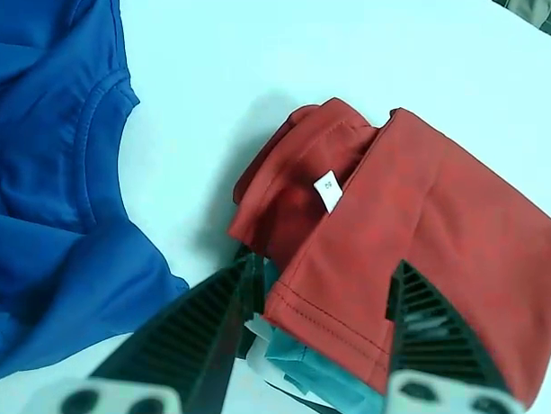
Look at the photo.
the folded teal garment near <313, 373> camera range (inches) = 7.8
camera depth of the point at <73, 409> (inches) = 2.7
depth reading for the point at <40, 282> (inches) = 8.7
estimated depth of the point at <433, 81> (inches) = 13.1
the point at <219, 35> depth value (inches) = 11.1
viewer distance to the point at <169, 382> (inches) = 3.2
